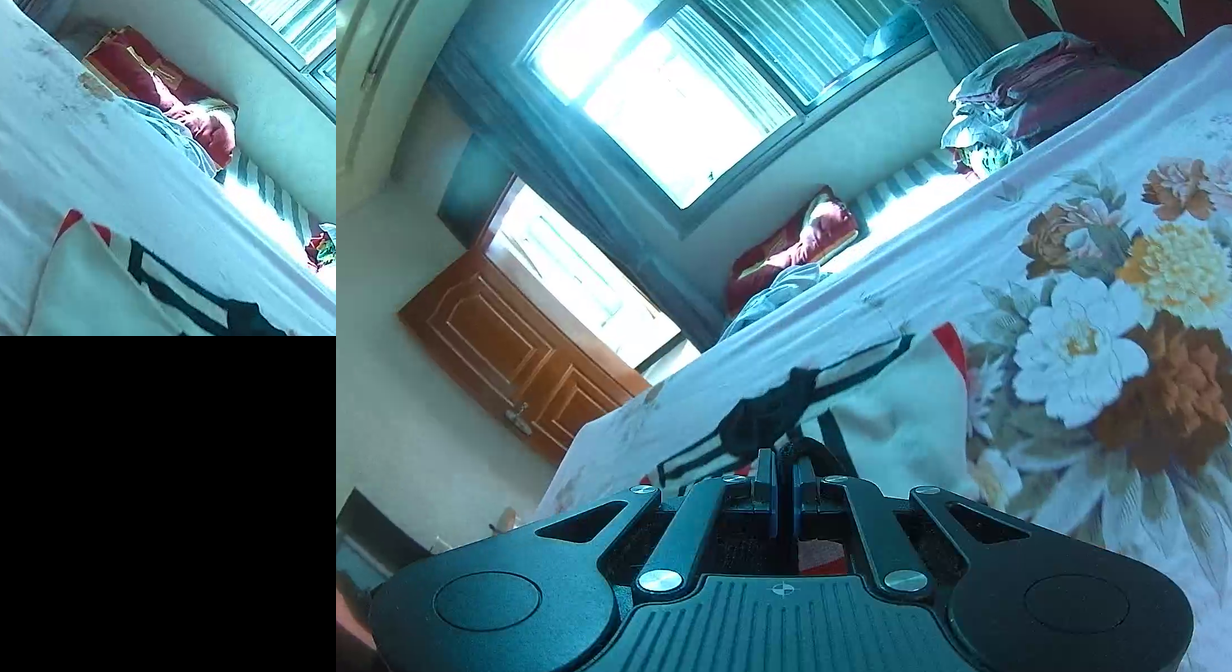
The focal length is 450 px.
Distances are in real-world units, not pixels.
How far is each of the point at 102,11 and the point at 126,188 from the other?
5.144 feet

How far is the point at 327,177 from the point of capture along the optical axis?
199.6 centimetres

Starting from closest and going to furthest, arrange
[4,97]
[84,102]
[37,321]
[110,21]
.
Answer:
[37,321] < [4,97] < [84,102] < [110,21]

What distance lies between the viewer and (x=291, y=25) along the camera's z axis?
1936mm

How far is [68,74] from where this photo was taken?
59.1 cm

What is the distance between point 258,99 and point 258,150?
0.756 ft

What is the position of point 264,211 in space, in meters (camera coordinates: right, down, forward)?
(0.349, 0.157, 1.609)

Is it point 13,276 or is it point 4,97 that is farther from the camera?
point 4,97

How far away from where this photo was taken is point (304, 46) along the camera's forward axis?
1942mm

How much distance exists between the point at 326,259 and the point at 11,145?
1.368 metres

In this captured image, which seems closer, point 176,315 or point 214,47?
point 176,315

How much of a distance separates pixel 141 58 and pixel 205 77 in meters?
0.351

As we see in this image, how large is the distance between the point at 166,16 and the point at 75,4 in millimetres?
403

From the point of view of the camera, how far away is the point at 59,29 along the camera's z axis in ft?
6.037

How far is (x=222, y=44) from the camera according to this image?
1.881 m

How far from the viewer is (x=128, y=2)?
1.854 metres

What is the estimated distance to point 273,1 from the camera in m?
1.930

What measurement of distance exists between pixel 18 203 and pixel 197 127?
119.9cm

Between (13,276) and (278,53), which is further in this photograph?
(278,53)

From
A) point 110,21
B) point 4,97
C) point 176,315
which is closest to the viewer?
point 176,315

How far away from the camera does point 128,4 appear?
1.857 meters

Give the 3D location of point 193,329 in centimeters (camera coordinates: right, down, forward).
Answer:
(1.9, 14.0, 37.7)

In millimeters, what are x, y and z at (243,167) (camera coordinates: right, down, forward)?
(300, -3, 1808)
